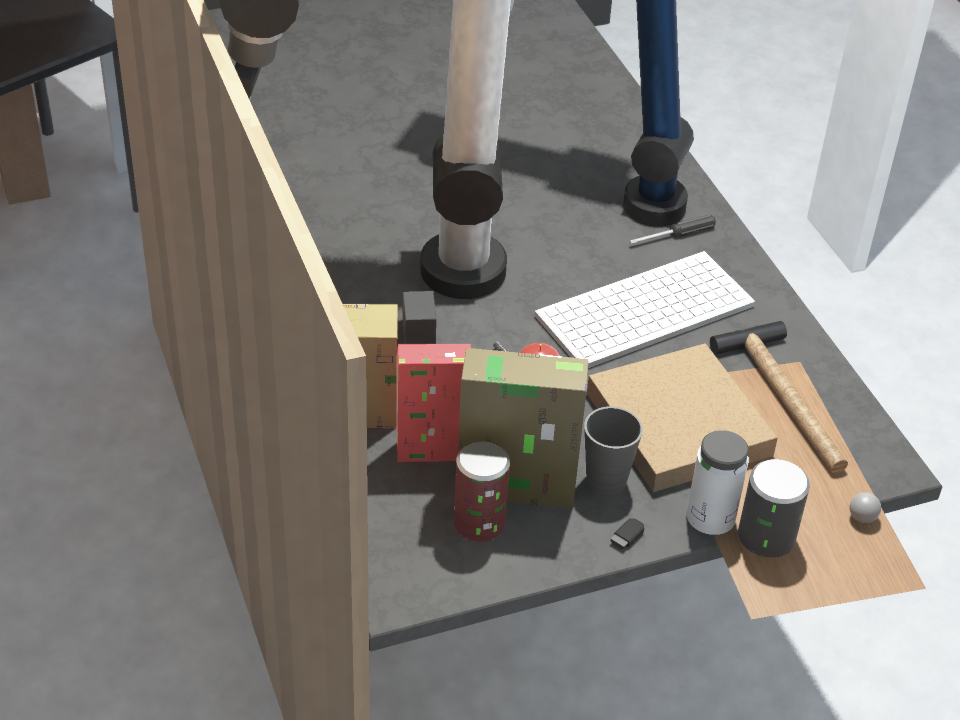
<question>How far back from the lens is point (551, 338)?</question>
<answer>About 2.38 m.</answer>
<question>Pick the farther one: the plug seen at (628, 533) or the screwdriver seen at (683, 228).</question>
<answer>The screwdriver.</answer>
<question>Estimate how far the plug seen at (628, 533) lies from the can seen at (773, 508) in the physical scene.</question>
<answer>About 0.19 m.</answer>
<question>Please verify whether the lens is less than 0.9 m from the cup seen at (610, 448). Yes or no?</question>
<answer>No.</answer>
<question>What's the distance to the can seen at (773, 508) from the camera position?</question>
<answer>About 2.03 m.</answer>
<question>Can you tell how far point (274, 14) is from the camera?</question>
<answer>About 2.07 m.</answer>
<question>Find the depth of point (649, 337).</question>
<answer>About 2.37 m.</answer>
